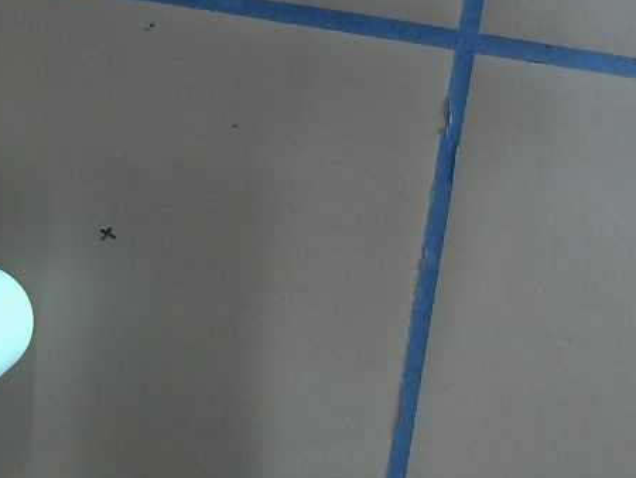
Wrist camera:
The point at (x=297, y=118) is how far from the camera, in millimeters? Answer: 332 millimeters or so.
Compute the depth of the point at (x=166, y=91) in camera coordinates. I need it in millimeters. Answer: Roughly 332 millimeters from the viewpoint.
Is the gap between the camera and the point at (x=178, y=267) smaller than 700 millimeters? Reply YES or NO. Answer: YES.
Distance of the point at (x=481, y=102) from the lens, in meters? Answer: Roughly 0.330 meters from the viewpoint.
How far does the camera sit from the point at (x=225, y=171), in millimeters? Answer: Around 334 millimeters.
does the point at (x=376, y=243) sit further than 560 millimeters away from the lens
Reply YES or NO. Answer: NO.
